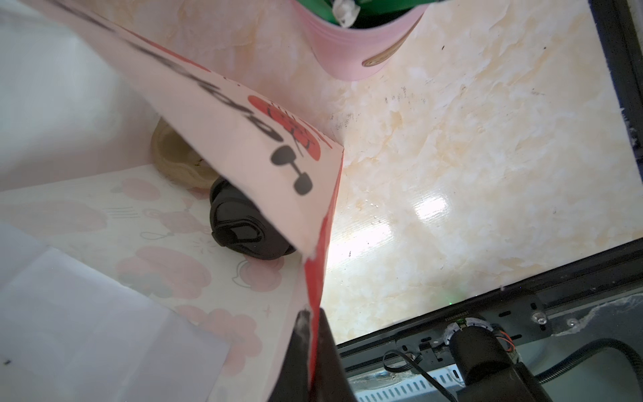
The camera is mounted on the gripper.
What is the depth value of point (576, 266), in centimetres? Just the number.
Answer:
28.8
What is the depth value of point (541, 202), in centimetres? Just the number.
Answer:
27.7
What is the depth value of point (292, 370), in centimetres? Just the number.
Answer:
6.3
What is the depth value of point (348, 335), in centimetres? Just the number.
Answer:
37.3
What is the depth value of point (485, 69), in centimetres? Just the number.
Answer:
25.2
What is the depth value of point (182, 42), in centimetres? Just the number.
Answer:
29.6
